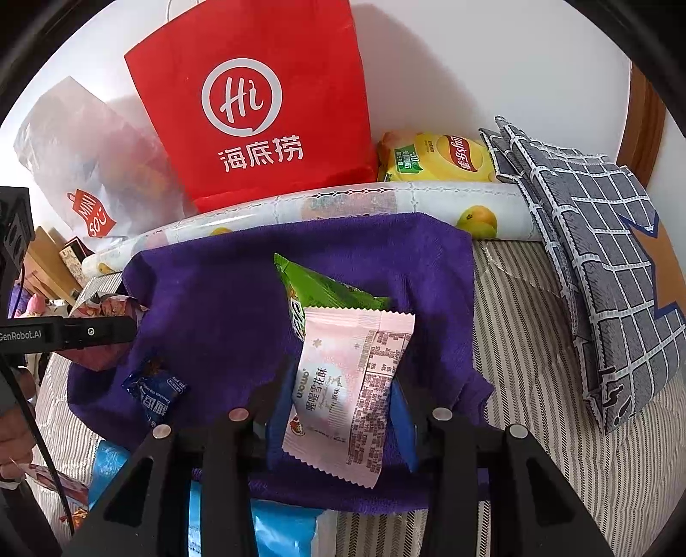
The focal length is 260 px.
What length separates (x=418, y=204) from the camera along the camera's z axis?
0.212 meters

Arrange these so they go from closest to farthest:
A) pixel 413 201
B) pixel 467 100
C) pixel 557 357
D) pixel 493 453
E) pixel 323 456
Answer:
pixel 493 453 → pixel 323 456 → pixel 557 357 → pixel 413 201 → pixel 467 100

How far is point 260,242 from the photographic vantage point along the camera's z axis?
0.238 meters

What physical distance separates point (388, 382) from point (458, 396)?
0.143 feet

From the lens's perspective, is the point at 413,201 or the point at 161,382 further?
the point at 413,201

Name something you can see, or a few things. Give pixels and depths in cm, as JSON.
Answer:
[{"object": "fruit-printed roll", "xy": [386, 205], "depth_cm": 21.6}, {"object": "small dark blue wrapped sweet", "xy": [156, 392], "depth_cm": 15.9}, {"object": "yellow crisp packet", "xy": [437, 159], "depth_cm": 25.5}, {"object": "flat pink nougat packet", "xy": [347, 385], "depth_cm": 10.5}, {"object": "red paper bag", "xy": [257, 107], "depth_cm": 18.7}, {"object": "striped bedcover", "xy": [536, 407], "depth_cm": 13.4}]

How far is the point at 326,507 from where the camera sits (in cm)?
9.4

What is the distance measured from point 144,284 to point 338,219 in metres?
0.238

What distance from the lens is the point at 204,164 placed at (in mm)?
242

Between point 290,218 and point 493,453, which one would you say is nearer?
point 493,453

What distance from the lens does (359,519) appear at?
114mm

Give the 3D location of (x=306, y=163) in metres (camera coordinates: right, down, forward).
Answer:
(-0.032, -0.132, 0.235)

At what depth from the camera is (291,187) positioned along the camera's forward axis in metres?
0.260

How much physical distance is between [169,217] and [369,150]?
0.898ft

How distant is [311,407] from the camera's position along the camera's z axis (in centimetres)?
10.8

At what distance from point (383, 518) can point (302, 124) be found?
30.5 centimetres

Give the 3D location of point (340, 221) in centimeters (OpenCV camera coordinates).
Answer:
(0.1, -6.6, 22.2)

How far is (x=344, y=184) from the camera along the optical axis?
0.250m
